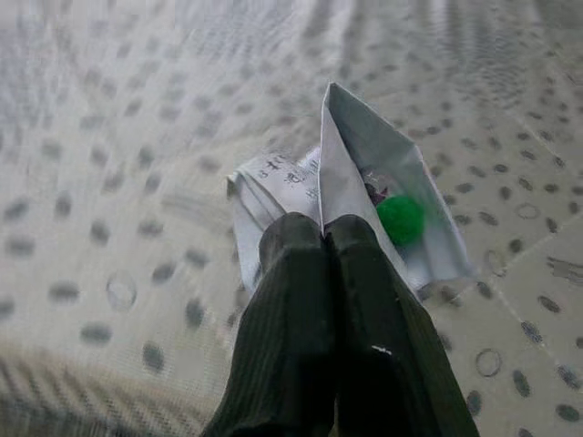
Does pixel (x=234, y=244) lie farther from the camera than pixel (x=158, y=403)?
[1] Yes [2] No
[1]
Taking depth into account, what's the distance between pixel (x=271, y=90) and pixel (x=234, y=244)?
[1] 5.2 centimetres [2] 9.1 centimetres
[2]
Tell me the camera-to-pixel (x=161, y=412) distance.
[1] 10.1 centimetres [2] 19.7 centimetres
[1]
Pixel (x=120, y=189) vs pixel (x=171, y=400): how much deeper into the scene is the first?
3.1 centimetres.
